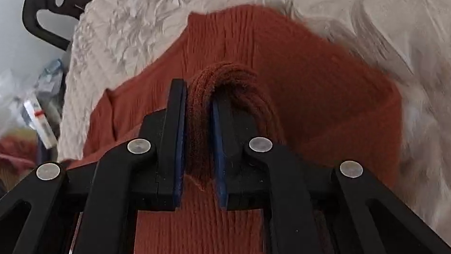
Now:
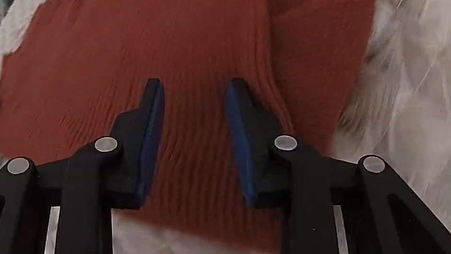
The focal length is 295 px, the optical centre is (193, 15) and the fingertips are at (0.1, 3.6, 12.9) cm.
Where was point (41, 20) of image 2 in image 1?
[92, 126]
